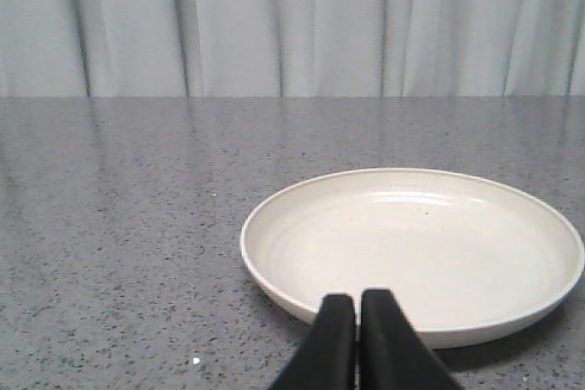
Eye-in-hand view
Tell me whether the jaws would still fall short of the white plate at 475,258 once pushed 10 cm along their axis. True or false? True
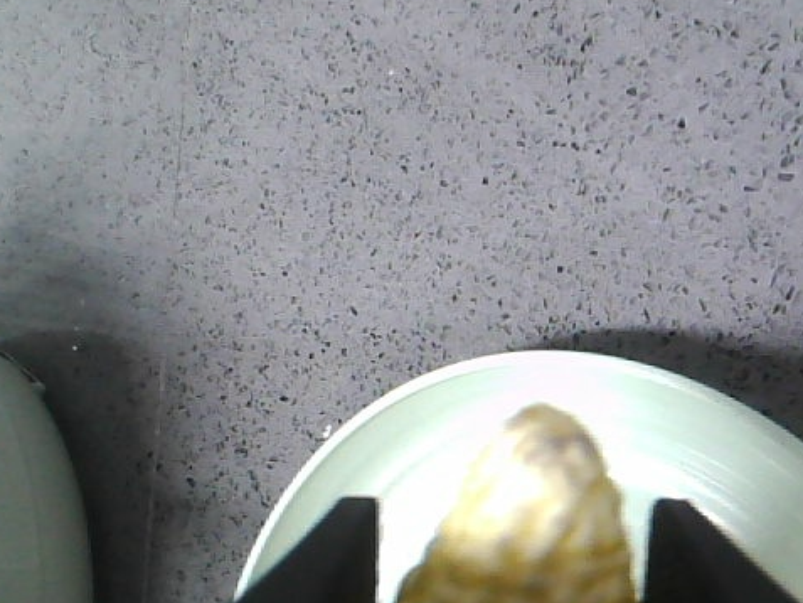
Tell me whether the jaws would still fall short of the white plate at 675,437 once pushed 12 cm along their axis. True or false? False
